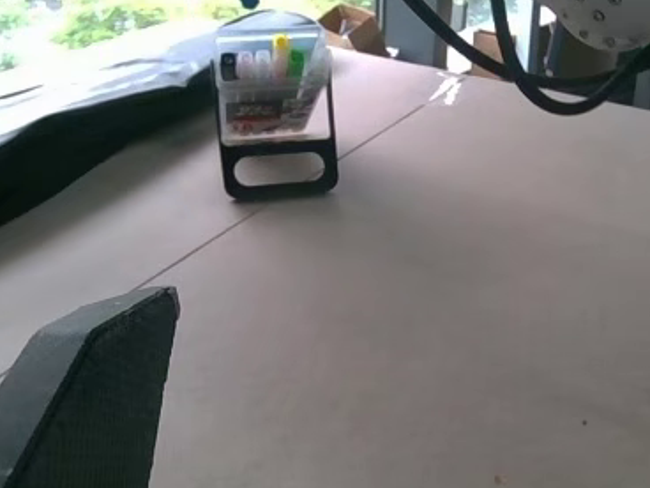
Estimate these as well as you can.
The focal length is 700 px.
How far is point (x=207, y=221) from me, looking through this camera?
The depth of point (x=207, y=221) is 448 mm.
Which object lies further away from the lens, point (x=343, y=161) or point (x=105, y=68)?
In this photo, of point (x=343, y=161) and point (x=105, y=68), the more distant one is point (x=105, y=68).
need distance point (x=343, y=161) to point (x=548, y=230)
As the crow flies, point (x=343, y=161) to point (x=548, y=230) is 165 mm.
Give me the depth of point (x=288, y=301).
The distance between the camera and point (x=288, y=301) comes out to 367 mm.
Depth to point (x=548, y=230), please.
The camera is separated from point (x=548, y=230) by 417 mm.
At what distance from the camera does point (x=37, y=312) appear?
Point (x=37, y=312) appears at a camera distance of 369 mm.
